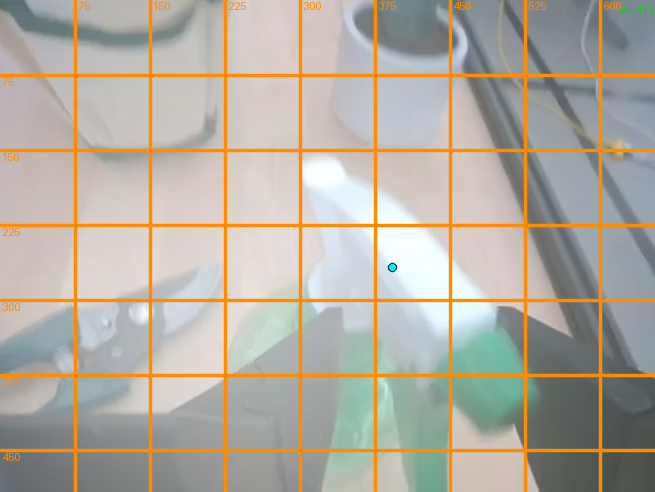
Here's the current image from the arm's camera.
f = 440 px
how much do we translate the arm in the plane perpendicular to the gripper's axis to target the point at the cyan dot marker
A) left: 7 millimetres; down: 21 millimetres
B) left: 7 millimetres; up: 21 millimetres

B

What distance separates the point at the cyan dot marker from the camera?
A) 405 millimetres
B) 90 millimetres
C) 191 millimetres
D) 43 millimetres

B

